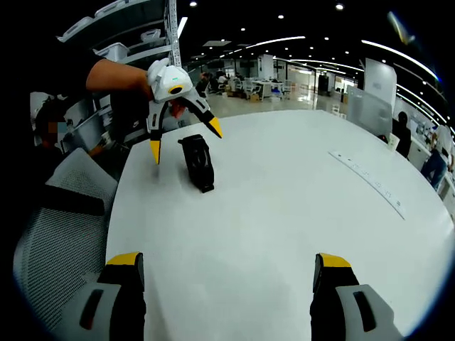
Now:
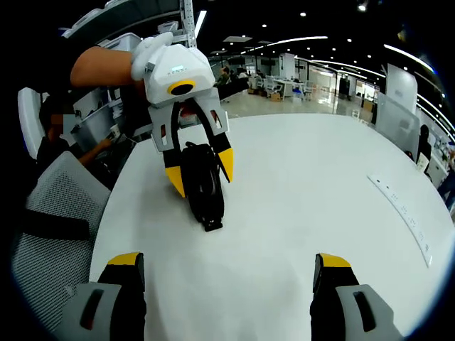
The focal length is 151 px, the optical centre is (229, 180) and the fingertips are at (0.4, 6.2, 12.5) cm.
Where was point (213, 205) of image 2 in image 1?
[207, 176]
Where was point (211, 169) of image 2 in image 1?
[204, 146]
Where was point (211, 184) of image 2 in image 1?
[204, 158]
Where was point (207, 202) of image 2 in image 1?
[201, 173]
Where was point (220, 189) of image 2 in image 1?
[210, 163]
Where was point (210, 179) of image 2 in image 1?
[203, 153]
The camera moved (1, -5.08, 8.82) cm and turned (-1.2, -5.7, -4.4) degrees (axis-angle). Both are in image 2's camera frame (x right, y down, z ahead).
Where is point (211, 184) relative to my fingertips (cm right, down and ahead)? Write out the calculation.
Same point in image 1: (204, 158)
Lens distortion: small
Without the rotation = (204, 158) rotated by (1.2, 5.7, 4.4) degrees = (221, 154)
Parallax in y = 154 - 184 = -30 px
Pixels from centre = 154 - 180 = -26 px
Depth = (focal length × move down - pixels from centre × move ahead) / parallax = (151 × (-5.08) - (-26) × 8.82) / (-30) = (-767.08 - (-229.32)) / (-30) = -537.76 / (-30) = 17.9 cm
Right of the camera = (x - centre x) × depth / focal length = (211 - 229) × 17.9 / 151 = -2.1 cm
Down from the camera = (y - centre y) × depth / focal length = (184 - 180) × 17.9 / 151 = 0.5 cm
Offset = (right, down, depth) - fingertips = (-2.1, 0.5, 17.9) - (0.4, 6.2, 12.5) = (-2.5, -5.7, 5.4) cm
Between the fingers? no
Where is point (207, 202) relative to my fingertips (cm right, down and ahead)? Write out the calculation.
Same point in image 1: (201, 173)
Lens distortion: small
Without the rotation = (201, 173) rotated by (1.2, 5.7, 4.4) degrees = (217, 168)
Parallax in y = 168 - 202 = -34 px
Pixels from centre = 168 - 180 = -12 px
Depth = (focal length × move down - pixels from centre × move ahead) / parallax = (151 × (-5.08) - (-12) × 8.82) / (-34) = (-767.08 - (-105.84)) / (-34) = -661.24 / (-34) = 19.4 cm
Right of the camera = (x - centre x) × depth / focal length = (207 - 229) × 19.4 / 151 = -2.8 cm
Down from the camera = (y - centre y) × depth / focal length = (202 - 180) × 19.4 / 151 = 2.8 cm
Offset = (right, down, depth) - fingertips = (-2.8, 2.8, 19.4) - (0.4, 6.2, 12.5) = (-3.2, -3.4, 6.9) cm
Between the fingers? no
